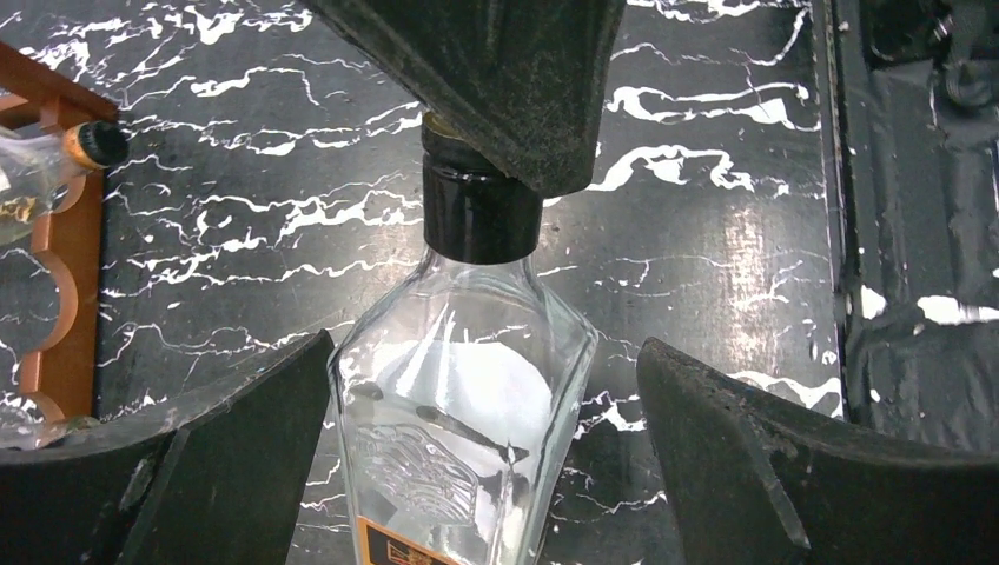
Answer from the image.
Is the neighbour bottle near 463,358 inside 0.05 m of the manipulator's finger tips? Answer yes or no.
Yes.
